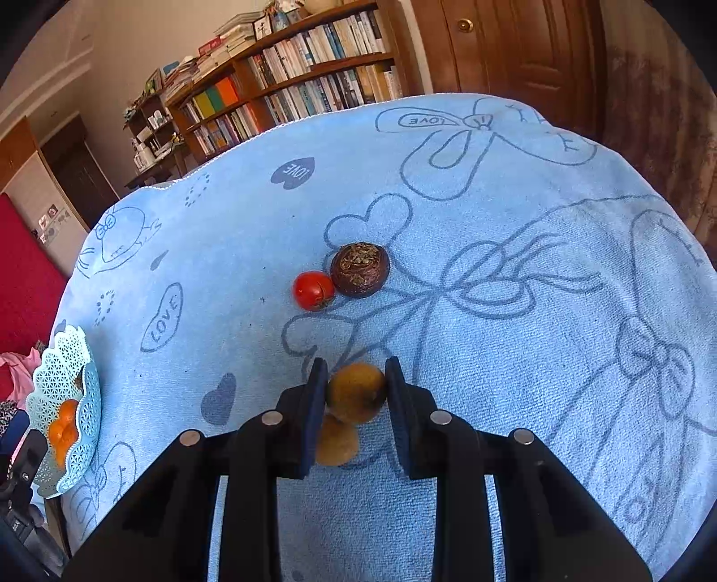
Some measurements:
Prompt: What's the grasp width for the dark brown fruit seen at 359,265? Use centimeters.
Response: Around 3.8 centimeters.

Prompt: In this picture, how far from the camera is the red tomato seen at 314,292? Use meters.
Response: Around 0.171 meters.

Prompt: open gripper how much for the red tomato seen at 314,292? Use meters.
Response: Around 0.027 meters.

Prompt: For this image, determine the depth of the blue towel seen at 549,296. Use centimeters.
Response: Around 14.0 centimeters.

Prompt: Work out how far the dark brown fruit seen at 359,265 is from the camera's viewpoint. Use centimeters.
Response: Around 17.2 centimeters.

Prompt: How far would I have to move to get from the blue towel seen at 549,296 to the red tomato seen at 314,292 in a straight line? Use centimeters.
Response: Around 14.8 centimeters.

